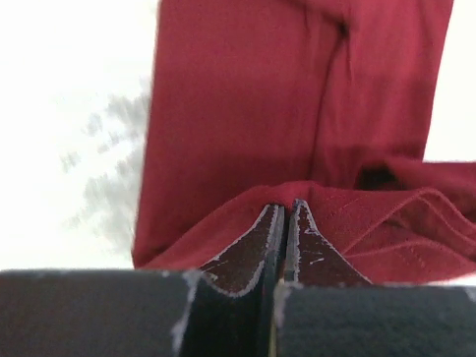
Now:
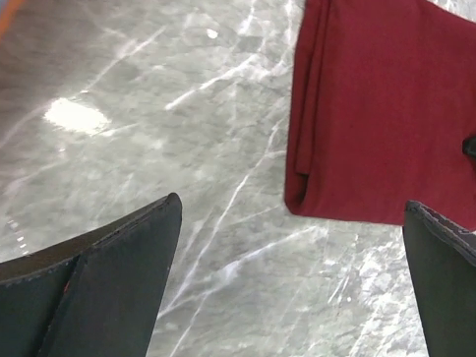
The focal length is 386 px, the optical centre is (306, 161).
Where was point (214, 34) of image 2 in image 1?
out of view
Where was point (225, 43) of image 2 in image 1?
out of view
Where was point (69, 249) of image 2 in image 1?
on the gripper
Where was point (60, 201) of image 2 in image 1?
out of view
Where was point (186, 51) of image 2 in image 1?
out of view
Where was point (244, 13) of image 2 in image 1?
out of view
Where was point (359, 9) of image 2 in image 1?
out of view
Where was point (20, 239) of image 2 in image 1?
out of view
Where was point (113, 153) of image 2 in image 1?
out of view
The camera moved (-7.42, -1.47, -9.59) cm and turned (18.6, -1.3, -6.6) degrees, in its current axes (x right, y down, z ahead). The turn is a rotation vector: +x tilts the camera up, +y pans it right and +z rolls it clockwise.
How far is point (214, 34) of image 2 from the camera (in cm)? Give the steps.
Match in image 1: out of view, so can't triangulate
Estimated depth: about 28.8 cm
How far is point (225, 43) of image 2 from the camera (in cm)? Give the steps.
Match in image 1: out of view, so can't triangulate
Estimated depth: about 29.2 cm
